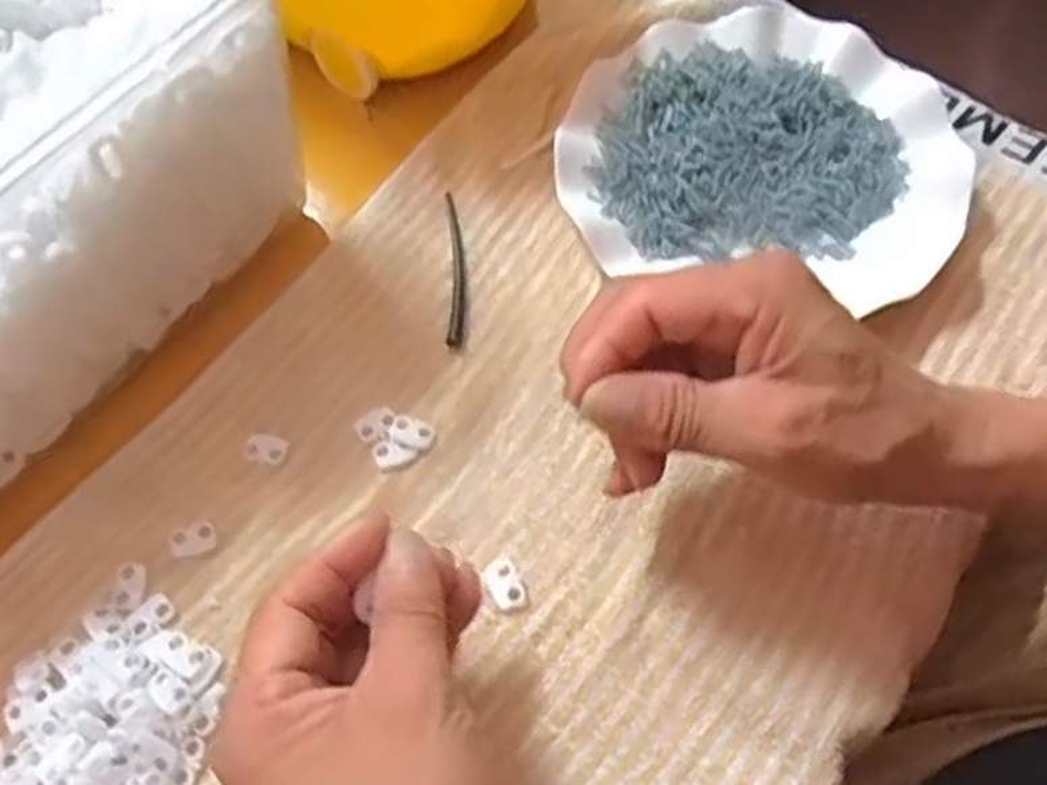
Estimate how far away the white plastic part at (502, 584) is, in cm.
35.2
